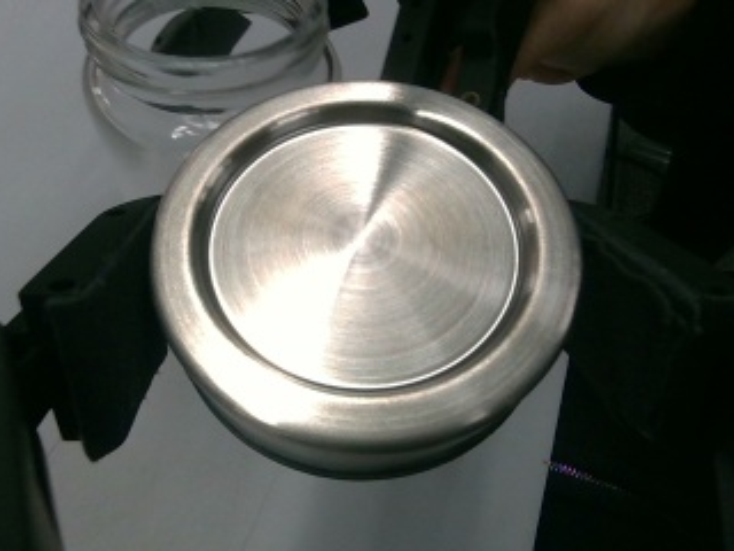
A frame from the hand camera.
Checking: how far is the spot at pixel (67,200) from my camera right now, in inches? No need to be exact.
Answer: 10 inches
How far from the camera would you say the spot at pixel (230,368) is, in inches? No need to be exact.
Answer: 3 inches
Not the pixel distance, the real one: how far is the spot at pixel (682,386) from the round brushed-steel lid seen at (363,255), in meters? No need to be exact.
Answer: 0.05 meters
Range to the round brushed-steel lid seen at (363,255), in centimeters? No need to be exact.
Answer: 9 centimeters
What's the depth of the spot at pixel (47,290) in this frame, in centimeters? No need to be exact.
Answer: 7 centimeters
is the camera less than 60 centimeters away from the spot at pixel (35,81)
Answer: yes
